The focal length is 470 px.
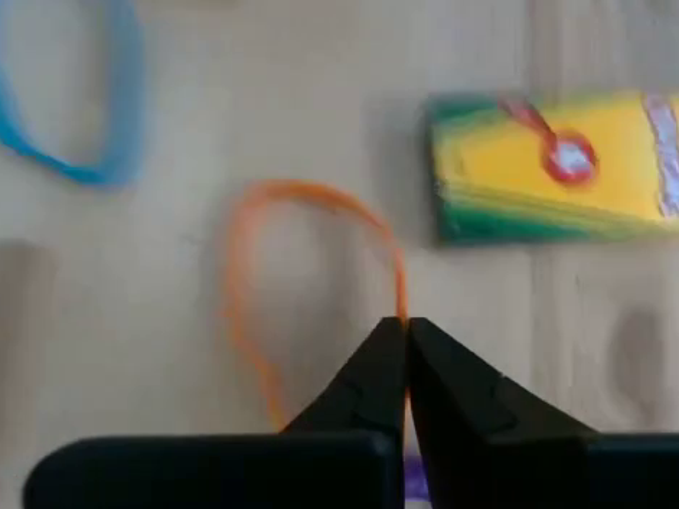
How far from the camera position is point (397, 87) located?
13.1 centimetres

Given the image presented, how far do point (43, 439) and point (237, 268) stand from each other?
5.8cm

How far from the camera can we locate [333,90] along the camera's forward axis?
0.425 ft

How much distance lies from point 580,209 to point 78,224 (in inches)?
4.97

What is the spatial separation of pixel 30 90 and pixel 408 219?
104 millimetres

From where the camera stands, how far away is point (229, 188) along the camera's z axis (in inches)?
4.85

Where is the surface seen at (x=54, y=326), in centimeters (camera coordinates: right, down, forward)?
(-6.8, 1.7, 11.5)

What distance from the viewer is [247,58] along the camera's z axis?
0.129 m

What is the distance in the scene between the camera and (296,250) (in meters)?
0.121

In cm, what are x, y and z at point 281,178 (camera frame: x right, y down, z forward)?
(-1.5, -2.0, 12.4)

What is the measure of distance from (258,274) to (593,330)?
91 millimetres

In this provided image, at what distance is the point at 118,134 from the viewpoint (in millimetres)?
124

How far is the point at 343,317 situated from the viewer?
0.391 feet

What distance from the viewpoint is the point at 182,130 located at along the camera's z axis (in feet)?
0.410

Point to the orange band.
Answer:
(245, 240)
